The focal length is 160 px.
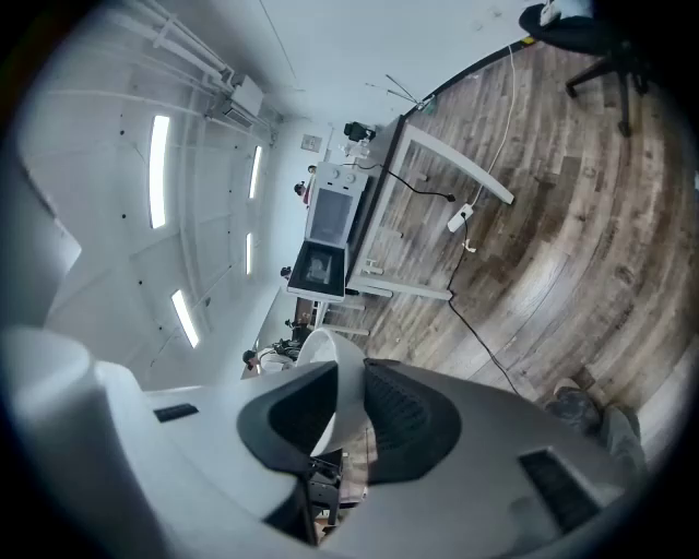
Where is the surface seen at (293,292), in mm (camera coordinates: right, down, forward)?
(-242, 60, 650)

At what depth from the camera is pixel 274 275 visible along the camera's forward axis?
17.753 ft

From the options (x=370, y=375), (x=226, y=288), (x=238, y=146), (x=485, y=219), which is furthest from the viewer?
(x=226, y=288)

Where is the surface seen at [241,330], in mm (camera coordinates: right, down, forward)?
(-3005, 1440, 3882)

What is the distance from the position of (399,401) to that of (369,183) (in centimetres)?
82.0

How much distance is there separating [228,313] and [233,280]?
0.986 metres

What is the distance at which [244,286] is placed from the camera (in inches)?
190.58

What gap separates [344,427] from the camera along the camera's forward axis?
90 mm

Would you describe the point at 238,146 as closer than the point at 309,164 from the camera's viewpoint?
Yes

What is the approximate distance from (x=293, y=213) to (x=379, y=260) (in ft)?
11.923

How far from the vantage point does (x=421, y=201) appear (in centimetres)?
160.1

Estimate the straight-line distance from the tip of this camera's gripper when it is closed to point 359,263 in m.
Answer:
0.772

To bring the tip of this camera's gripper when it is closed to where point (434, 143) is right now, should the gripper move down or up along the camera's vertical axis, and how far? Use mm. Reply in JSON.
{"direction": "up", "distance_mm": 612}

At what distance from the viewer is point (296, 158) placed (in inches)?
154.49

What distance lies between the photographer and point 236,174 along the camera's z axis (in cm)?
309.2

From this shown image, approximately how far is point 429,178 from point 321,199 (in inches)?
52.55

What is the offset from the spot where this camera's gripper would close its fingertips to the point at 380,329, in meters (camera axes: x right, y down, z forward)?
(0.361, 0.595, 1.884)

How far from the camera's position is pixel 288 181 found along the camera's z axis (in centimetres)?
422.2

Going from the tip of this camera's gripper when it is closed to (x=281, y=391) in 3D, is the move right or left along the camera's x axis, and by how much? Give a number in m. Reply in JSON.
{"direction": "left", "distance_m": 0.024}

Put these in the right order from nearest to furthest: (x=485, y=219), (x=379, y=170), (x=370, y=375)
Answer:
1. (x=370, y=375)
2. (x=379, y=170)
3. (x=485, y=219)

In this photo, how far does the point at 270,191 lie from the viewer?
14.065ft

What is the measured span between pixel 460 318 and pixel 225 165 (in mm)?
4737

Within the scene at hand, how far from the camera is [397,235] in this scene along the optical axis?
78.85 inches

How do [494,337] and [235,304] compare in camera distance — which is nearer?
[494,337]

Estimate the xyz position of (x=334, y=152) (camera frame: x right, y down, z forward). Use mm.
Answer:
(-480, -3427, 3853)

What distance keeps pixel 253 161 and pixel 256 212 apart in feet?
5.901

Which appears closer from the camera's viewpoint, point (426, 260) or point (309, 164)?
point (426, 260)
